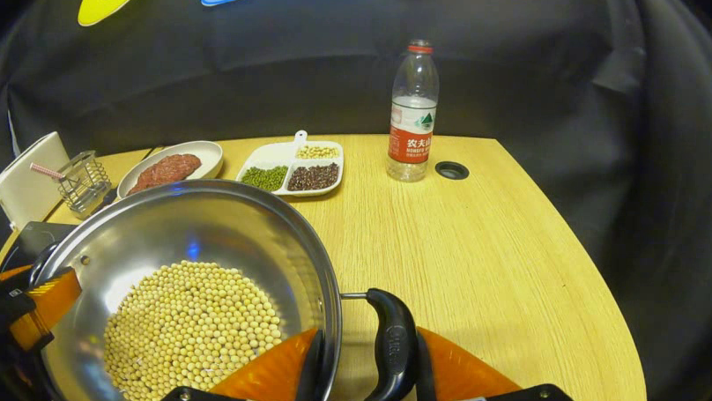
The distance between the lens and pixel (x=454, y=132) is 53.0 centimeters.
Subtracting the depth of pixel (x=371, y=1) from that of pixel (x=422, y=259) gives -8.3 centimeters.
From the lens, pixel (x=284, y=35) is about 41.0 centimeters away.
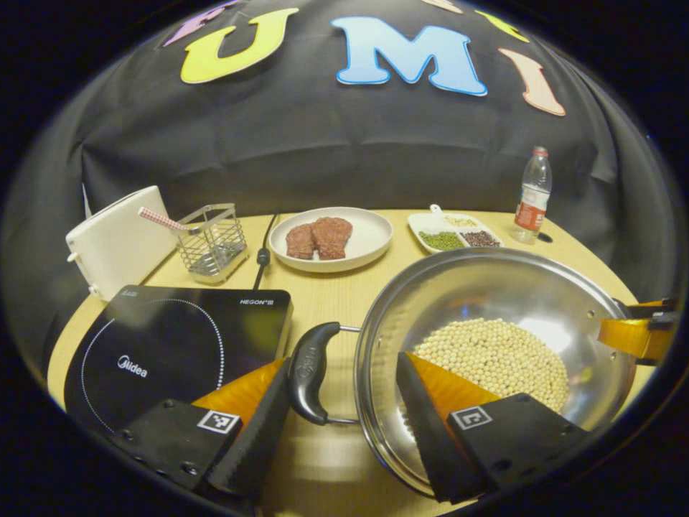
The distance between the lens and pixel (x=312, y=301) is 29.1 centimeters.
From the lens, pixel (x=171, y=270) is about 36.8 centimeters away.
